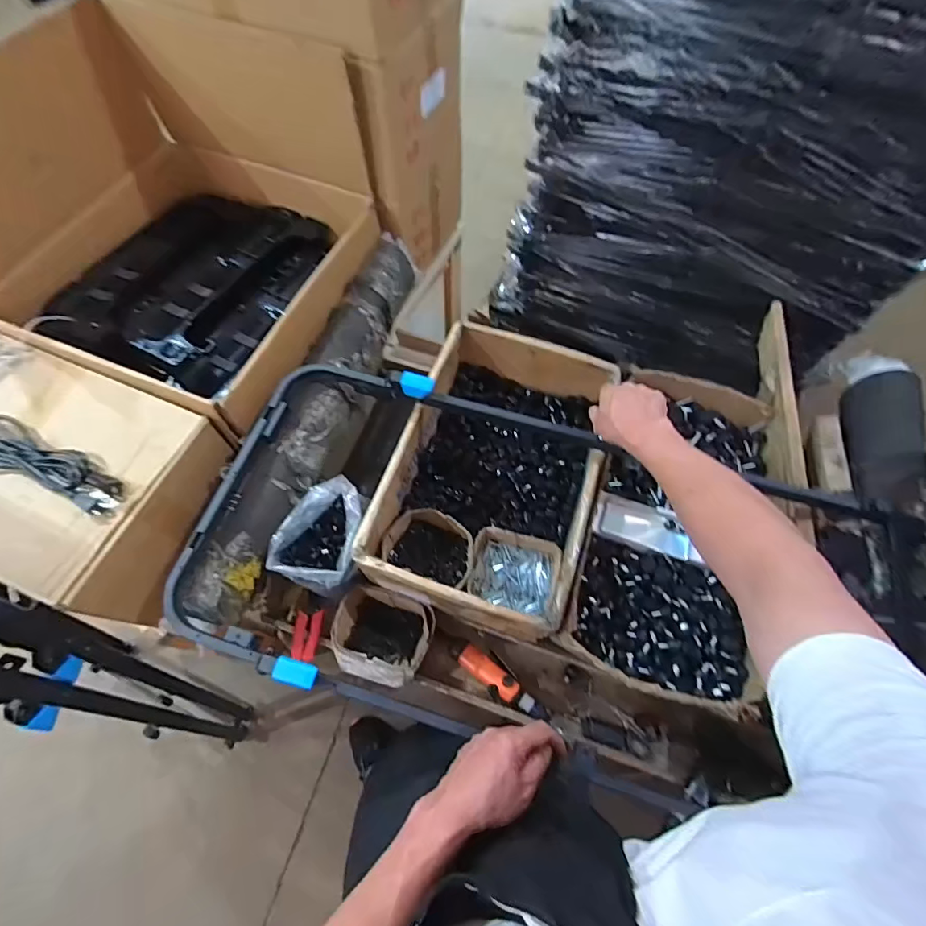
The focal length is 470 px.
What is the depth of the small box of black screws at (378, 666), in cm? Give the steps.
Edges: (332, 621), (427, 651)
Physical size ≈ 17.7 cm
Size in the image = √((427 − 332)² + (651 − 621)²) = 100 px
Distance = focal length × physical size / size in the image = 470 × 17.7 / 100 = 83.2 cm
